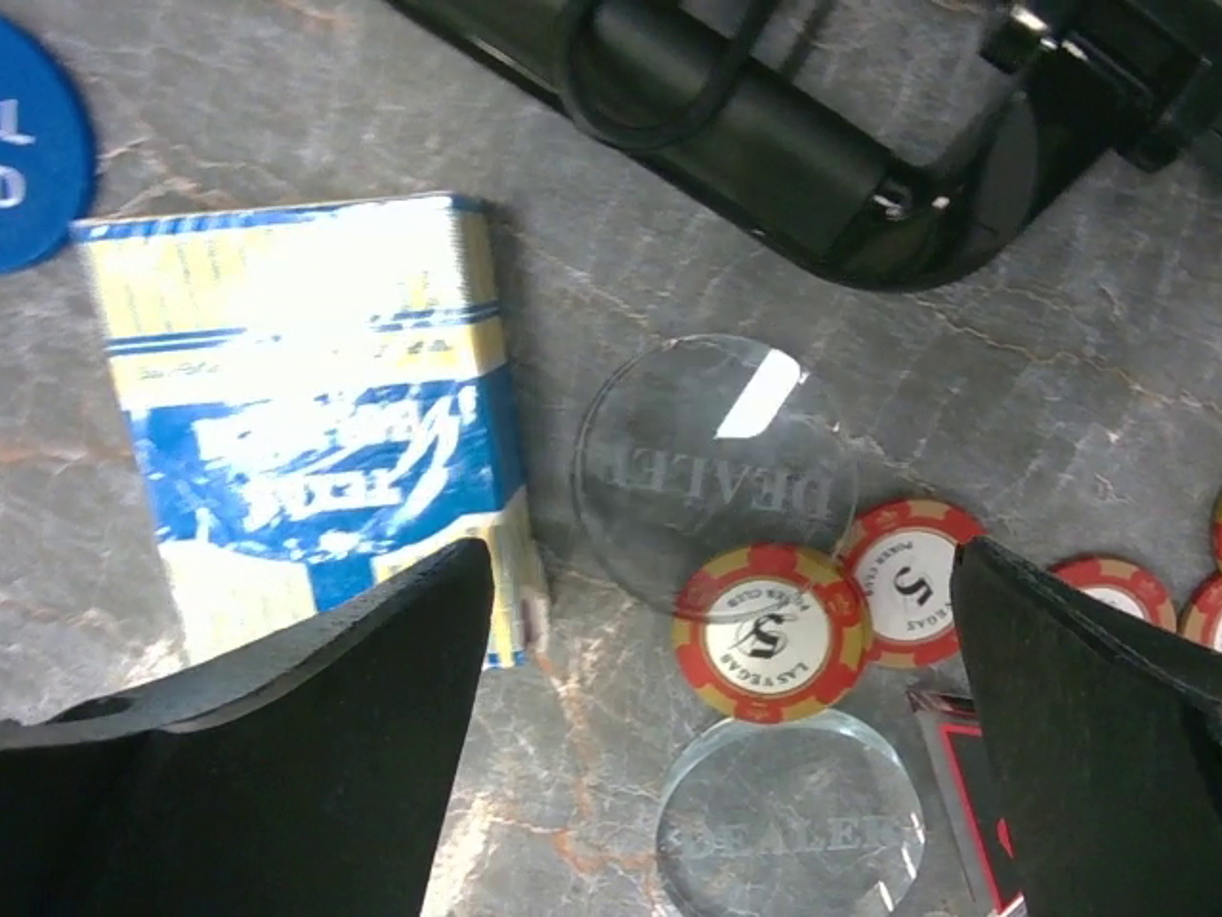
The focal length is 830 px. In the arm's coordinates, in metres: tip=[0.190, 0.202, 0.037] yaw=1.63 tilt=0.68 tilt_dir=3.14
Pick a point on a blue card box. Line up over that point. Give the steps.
Blue card box: at (316, 411)
Spot straight below the gripper: (714, 509)
Gap right in the picture ≈ -0.073 m
Gap up in the picture ≈ 0.024 m
Picture right, in the arm's axes = (cos(yaw), sin(yaw)) = (cos(1.63), sin(1.63)) = (-0.059, 0.998)
Picture up, in the arm's axes = (-sin(yaw), cos(yaw)) = (-0.998, -0.059)
Move = gap right * picture right + gap up * picture up = -0.073 * (-0.059, 0.998) + 0.024 * (-0.998, -0.059) = (-0.020, -0.074) m
New position = tip + move = (0.190, 0.202) + (-0.020, -0.074) = (0.170, 0.128) m
Length of the move = sqrt((-0.020)^2 + (-0.074)^2) = 0.077 m
Lined up to begin with (within 0.02 m)? 0.077 >= 0.02, so no
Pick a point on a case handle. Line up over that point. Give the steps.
Case handle: at (764, 153)
Spot straight below the gripper: (714, 509)
Gap right in the picture ≈ 0.007 m
Gap up in the picture ≈ 0.069 m
Picture right, in the arm's axes = (cos(yaw), sin(yaw)) = (cos(1.63), sin(1.63)) = (-0.059, 0.998)
Picture up, in the arm's axes = (-sin(yaw), cos(yaw)) = (-0.998, -0.059)
Move = gap right * picture right + gap up * picture up = 0.007 * (-0.059, 0.998) + 0.069 * (-0.998, -0.059) = (-0.069, 0.003) m
New position = tip + move = (0.190, 0.202) + (-0.069, 0.003) = (0.121, 0.205) m
Length of the move = sqrt((-0.069)^2 + 0.003^2) = 0.069 m
Lined up to begin with (within 0.02 m)? 0.069 >= 0.02, so no
